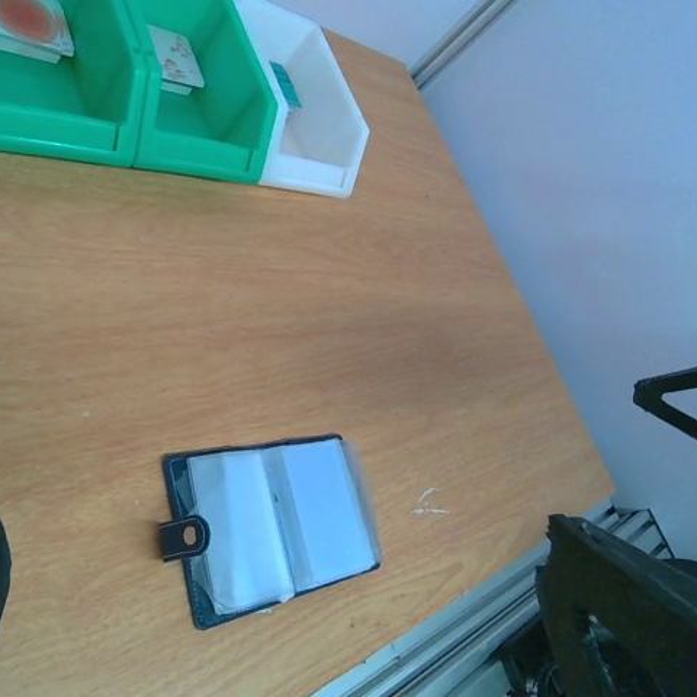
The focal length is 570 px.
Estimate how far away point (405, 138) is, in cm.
78.1
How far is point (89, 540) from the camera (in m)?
0.311
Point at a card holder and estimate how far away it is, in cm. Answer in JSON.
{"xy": [283, 508], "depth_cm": 38.3}
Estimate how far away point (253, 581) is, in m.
0.349
